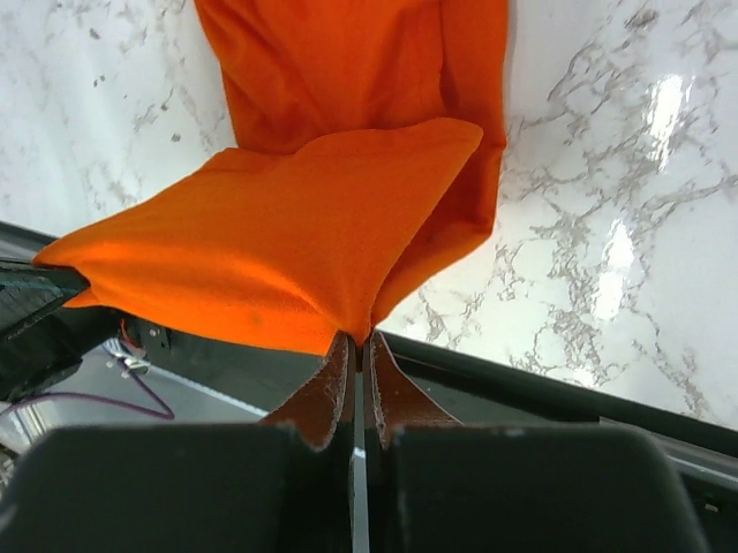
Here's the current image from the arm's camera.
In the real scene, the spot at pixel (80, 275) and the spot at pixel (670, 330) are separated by thirty-four centimetres, point to point.
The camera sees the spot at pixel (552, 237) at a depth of twenty-eight centimetres.
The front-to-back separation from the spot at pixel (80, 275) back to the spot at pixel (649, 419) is seven centimetres.
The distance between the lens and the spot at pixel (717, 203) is twenty-four centimetres.
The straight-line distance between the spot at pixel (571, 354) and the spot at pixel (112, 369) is fifty-nine centimetres.
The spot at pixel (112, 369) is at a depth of sixty-two centimetres.
